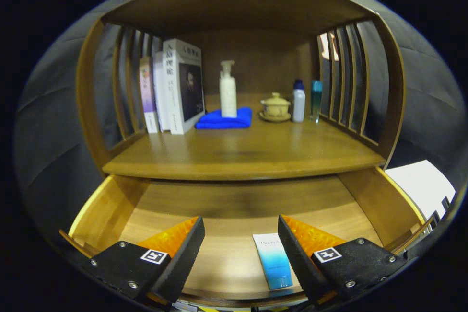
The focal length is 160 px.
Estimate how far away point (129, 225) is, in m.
0.223
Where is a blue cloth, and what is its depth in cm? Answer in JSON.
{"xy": [212, 120], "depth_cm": 37.5}
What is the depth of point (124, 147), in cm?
27.8
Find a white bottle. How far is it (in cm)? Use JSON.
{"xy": [227, 80], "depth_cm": 36.3}
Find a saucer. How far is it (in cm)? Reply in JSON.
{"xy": [265, 118], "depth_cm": 40.8}
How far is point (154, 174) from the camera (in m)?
0.201
